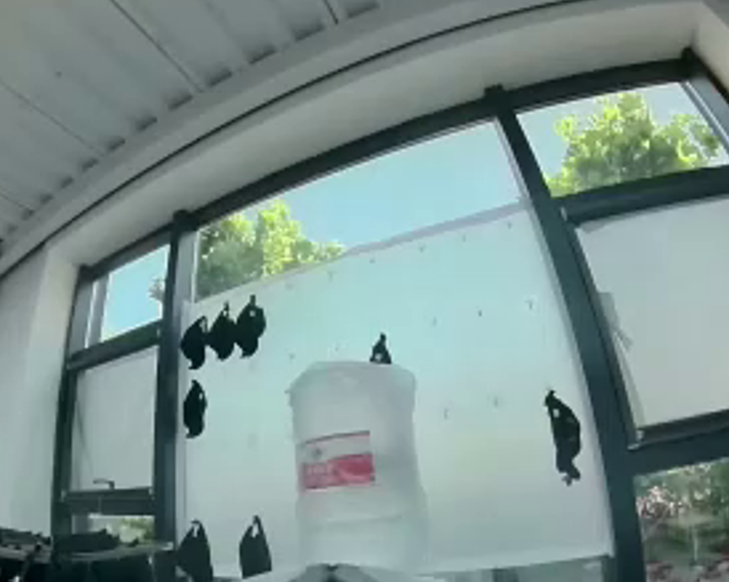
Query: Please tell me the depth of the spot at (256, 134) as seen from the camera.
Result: That's 1.87 metres.
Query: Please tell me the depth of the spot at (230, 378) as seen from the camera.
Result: That's 1.70 metres.
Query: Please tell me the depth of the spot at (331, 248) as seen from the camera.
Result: That's 1.83 metres.
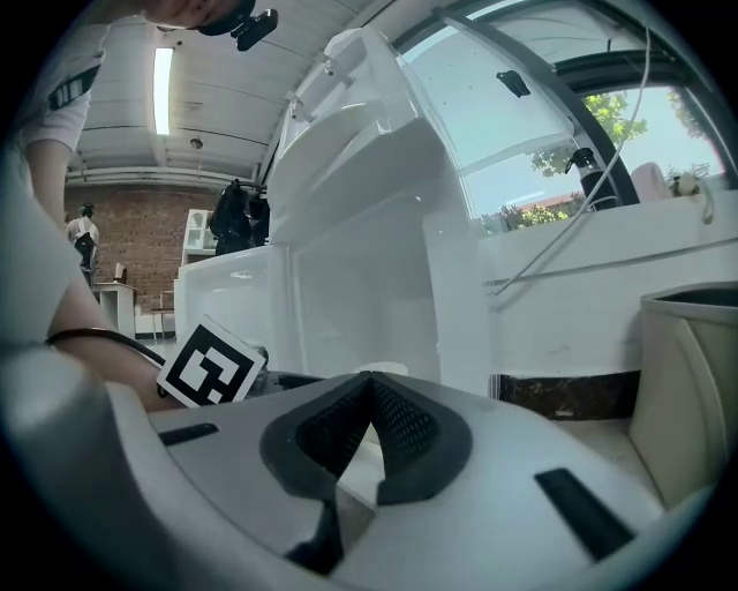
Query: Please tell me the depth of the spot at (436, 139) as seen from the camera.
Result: That's 0.11 metres.
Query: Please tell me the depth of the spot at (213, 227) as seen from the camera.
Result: That's 0.67 metres.
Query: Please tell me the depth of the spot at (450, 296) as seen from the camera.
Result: That's 0.13 metres.
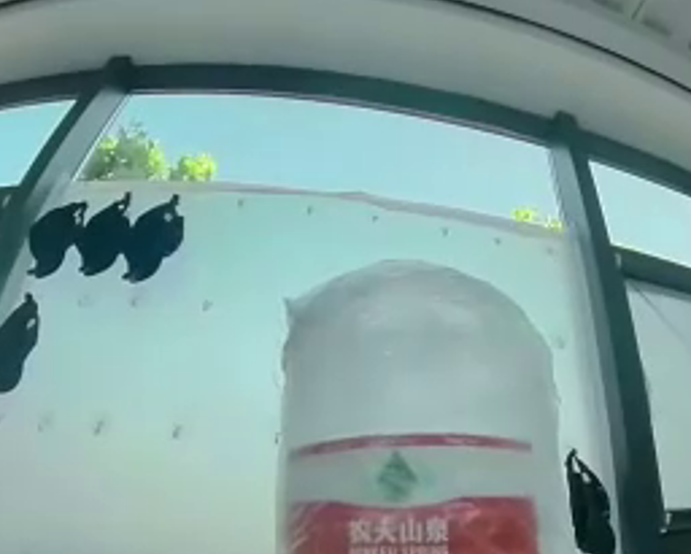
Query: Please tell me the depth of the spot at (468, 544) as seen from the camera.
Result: That's 0.21 metres.
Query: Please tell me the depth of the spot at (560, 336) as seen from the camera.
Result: That's 1.03 metres.
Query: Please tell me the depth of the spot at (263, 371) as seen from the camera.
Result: That's 0.97 metres.
